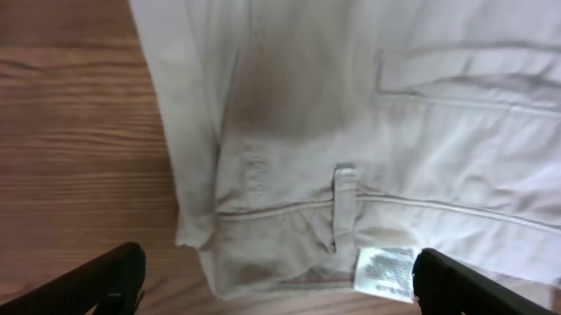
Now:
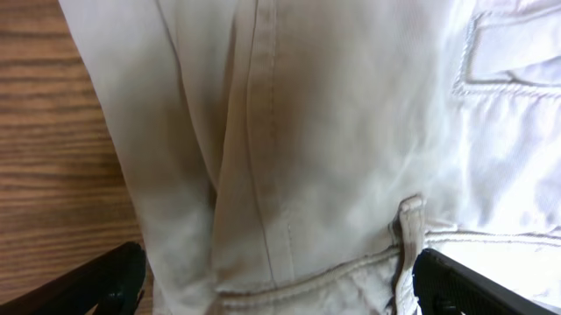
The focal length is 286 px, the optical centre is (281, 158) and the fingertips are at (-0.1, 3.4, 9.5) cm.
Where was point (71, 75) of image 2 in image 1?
[141, 73]
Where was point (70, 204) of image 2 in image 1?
[132, 157]
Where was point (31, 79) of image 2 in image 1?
[116, 74]
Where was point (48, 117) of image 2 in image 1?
[124, 98]
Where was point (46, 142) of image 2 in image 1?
[120, 114]
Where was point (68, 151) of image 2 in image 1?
[133, 122]
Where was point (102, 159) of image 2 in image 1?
[152, 128]
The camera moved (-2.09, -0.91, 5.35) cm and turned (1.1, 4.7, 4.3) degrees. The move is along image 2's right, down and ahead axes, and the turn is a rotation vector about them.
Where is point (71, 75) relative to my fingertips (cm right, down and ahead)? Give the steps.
Same point in image 1: (141, 73)
Lens distortion: small
Corrected for the turn = (141, 73) rotated by (-1.1, -4.7, -4.3) degrees = (105, 87)
Disparity in x = 105 - 71 = 34 px
Pixels from centre = 105 - 281 = -176 px
Depth = (focal length * move right - pixels from centre * move ahead) / disparity = (286 * (-2.09) - (-176) * 5.35) / 34 = (-597.74 - (-941.6)) / 34 = 343.86 / 34 = 10.1 cm
Right of the camera = (x - centre x) * depth / focal length = (71 - 281) * 10.1 / 286 = -7.4 cm
Down from the camera = (y - centre y) * depth / focal length = (75 - 158) * 10.1 / 286 = -2.9 cm
Offset = (right, down, depth) - fingertips = (-7.4, -2.9, 10.1) - (-0.1, 3.4, 9.5) = (-7.3, -6.3, 0.6) cm
Between the fingers? no
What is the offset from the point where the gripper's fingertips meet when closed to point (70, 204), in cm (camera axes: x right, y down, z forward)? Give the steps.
Same point in image 1: (132, 157)
Lens distortion: small
Corrected for the turn = (132, 157) rotated by (-1.1, -4.7, -4.3) degrees = (101, 175)
Disparity in x = 101 - 70 = 31 px
Pixels from centre = 101 - 281 = -180 px
Depth = (focal length * move right - pixels from centre * move ahead) / disparity = (286 * (-2.09) - (-180) * 5.35) / 31 = (-597.74 - (-963)) / 31 = 365.26 / 31 = 11.8 cm
Right of the camera = (x - centre x) * depth / focal length = (70 - 281) * 11.8 / 286 = -8.7 cm
Down from the camera = (y - centre y) * depth / focal length = (204 - 158) * 11.8 / 286 = 1.9 cm
Offset = (right, down, depth) - fingertips = (-8.7, 1.9, 11.8) - (-0.1, 3.4, 9.5) = (-8.6, -1.5, 2.3) cm
Between the fingers? no
